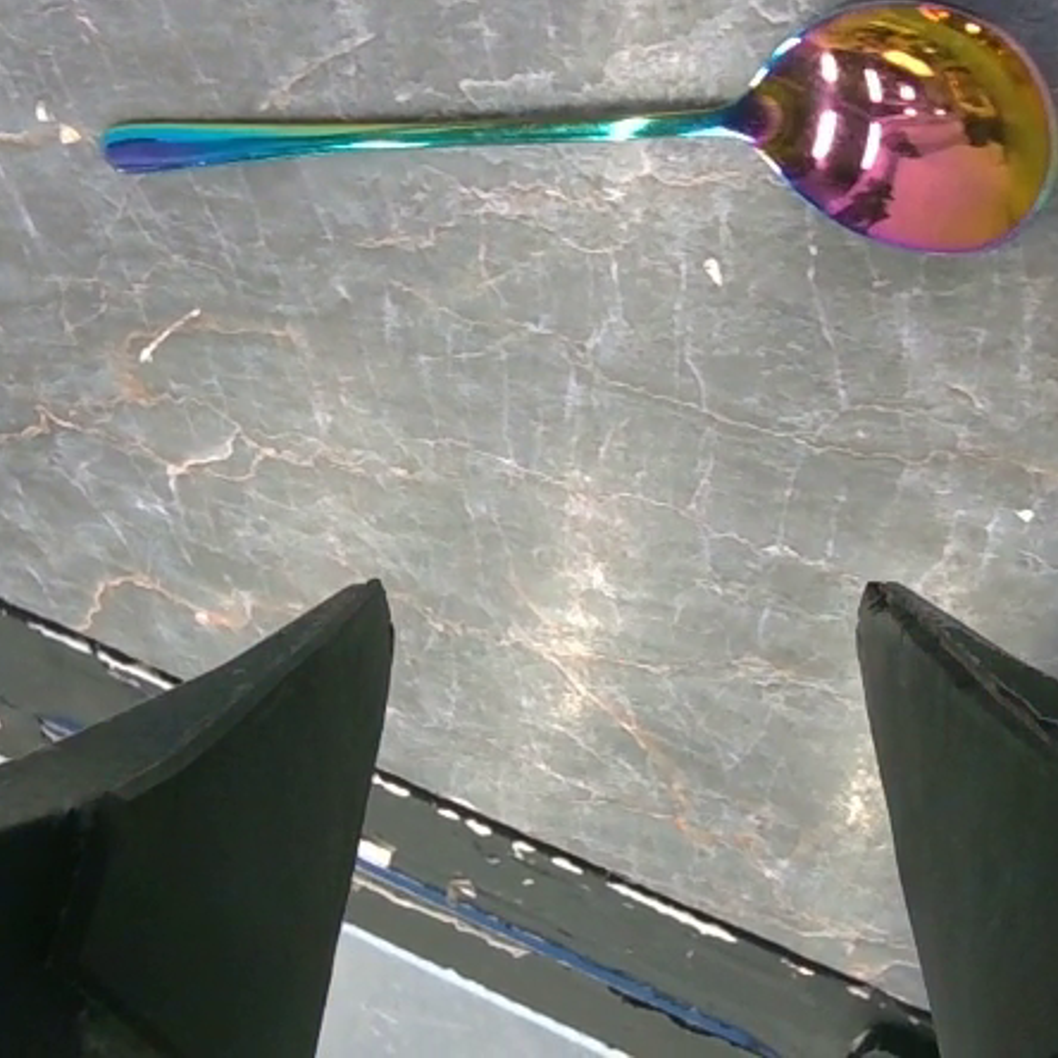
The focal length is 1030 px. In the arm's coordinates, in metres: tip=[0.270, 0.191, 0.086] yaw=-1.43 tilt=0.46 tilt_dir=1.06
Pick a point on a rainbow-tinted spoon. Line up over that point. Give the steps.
Rainbow-tinted spoon: pixel (894, 110)
Spot straight below the gripper: (769, 360)
Gap right in the image ≈ 0.022 m
Gap up in the image ≈ 0.060 m
Image right, in the arm's axes = (cos(yaw), sin(yaw)) = (cos(-1.43), sin(-1.43)) = (0.140, -0.990)
Image up, in the arm's axes = (-sin(yaw), cos(yaw)) = (0.990, 0.140)
Move = gap right · image right + gap up · image up = 0.022 · (0.140, -0.990) + 0.060 · (0.990, 0.140) = (0.062, -0.013) m
New position = tip + move = (0.270, 0.191) + (0.062, -0.013) = (0.332, 0.178) m
Length of the move = √(0.062² + (-0.013)²) = 0.063 m
Lined up to begin with (within 0.02 m)? 0.063 ≥ 0.02, so no
